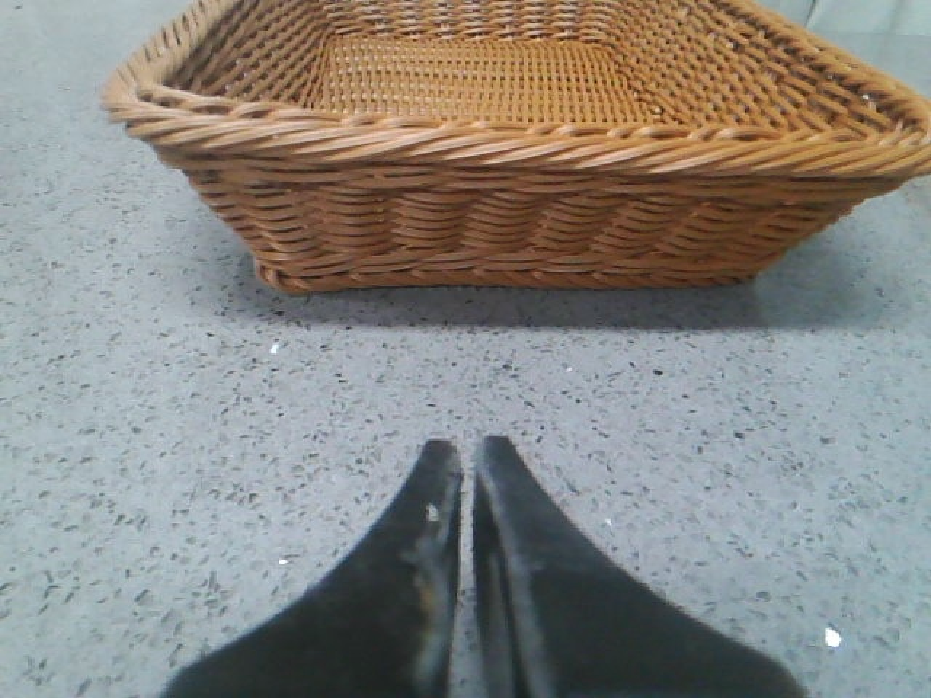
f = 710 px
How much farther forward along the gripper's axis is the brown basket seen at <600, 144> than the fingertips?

Something like 9 centimeters.

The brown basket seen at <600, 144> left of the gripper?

No

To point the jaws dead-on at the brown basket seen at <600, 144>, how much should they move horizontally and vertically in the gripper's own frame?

The gripper should go 4 centimeters right and 5 centimeters up.

